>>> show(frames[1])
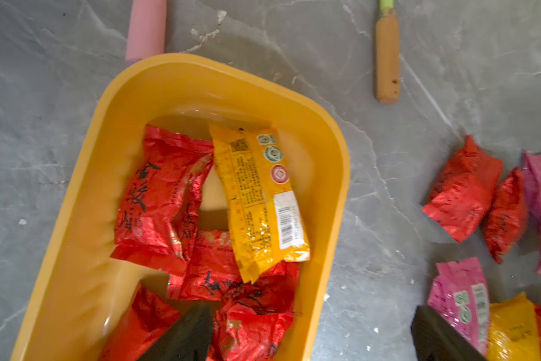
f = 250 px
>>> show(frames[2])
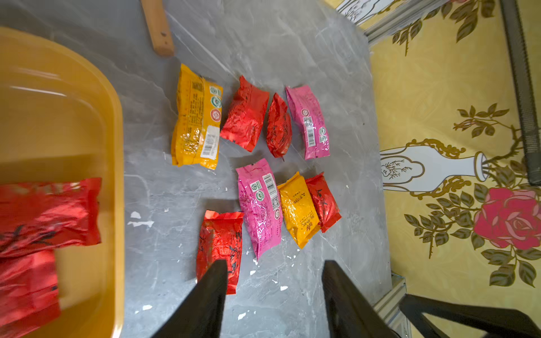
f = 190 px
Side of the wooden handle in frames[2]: left.
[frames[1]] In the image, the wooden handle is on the right.
